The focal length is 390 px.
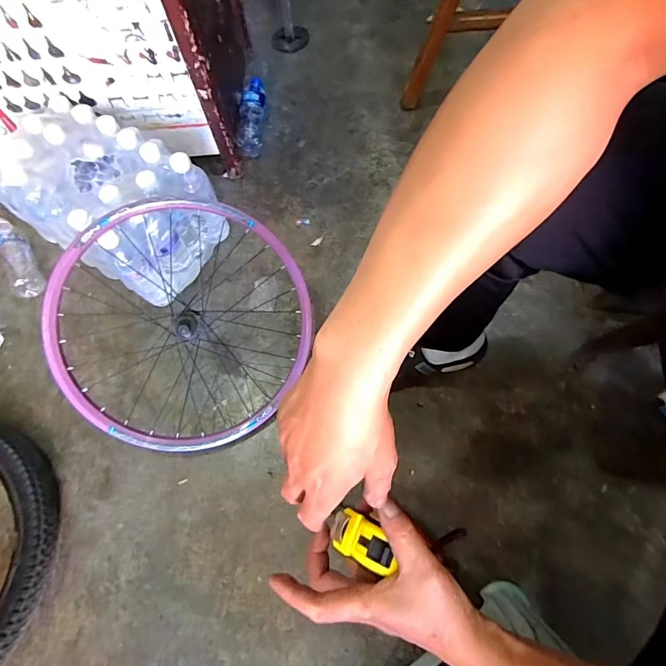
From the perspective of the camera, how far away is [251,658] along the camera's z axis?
1.966 ft

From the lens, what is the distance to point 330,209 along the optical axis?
86.0cm

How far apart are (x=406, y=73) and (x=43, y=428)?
1.156 m

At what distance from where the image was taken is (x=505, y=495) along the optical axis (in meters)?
0.656

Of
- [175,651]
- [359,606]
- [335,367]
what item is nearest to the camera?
[335,367]

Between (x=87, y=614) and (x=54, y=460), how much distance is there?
0.252 meters

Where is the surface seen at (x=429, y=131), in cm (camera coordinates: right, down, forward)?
(5.5, -11.6, 22.2)

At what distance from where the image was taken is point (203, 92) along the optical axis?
68.9 cm

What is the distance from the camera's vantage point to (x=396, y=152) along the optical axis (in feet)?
3.019

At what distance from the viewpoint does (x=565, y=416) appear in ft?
2.260

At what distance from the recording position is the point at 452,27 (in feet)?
2.612

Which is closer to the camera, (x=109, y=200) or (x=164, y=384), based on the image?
(x=109, y=200)

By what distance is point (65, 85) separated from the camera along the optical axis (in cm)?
72.0

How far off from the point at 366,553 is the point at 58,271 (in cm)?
57.7

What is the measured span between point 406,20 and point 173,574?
1.419m

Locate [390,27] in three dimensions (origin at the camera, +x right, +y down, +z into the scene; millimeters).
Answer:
(160, -859, 1070)

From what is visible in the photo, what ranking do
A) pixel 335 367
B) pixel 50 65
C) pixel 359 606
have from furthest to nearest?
pixel 50 65 > pixel 359 606 > pixel 335 367

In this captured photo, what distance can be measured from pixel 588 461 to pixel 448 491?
23.6cm

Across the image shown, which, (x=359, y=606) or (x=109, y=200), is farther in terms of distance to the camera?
(x=109, y=200)

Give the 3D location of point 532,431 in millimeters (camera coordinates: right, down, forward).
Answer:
(337, 165, 684)

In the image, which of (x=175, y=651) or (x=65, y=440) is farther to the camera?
(x=65, y=440)

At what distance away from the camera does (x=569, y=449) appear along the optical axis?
67.9 cm
